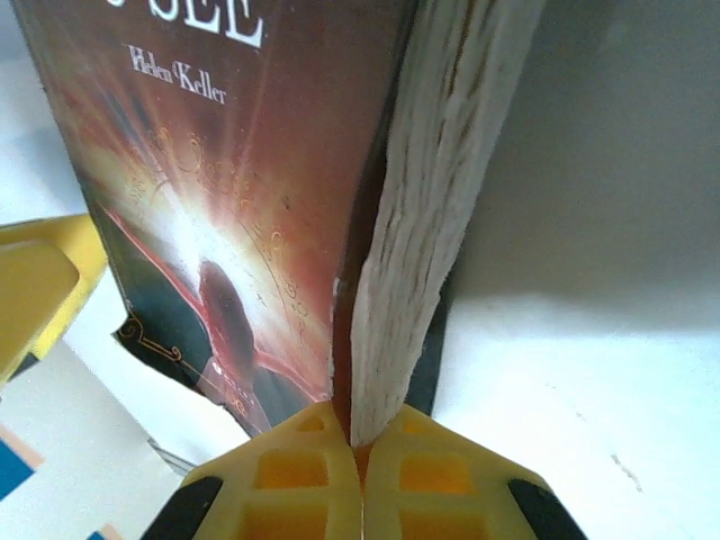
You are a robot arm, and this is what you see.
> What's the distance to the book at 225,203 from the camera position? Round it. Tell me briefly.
The range from the camera to the book at 225,203 is 4in.
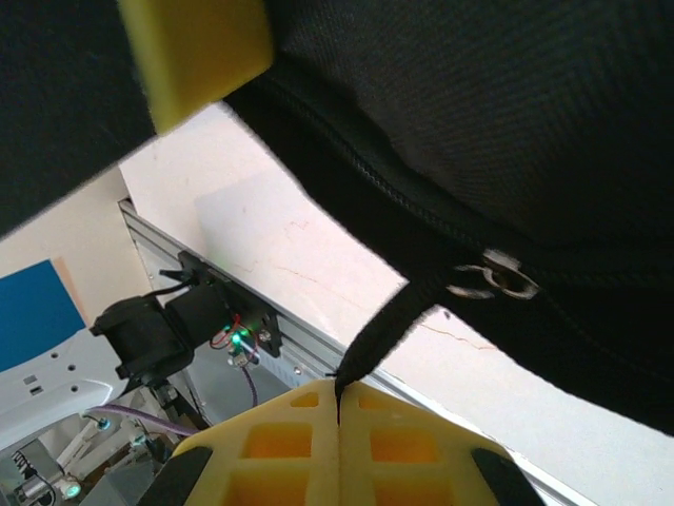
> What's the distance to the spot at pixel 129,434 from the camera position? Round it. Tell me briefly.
The range from the camera to the spot at pixel 129,434 is 49in.
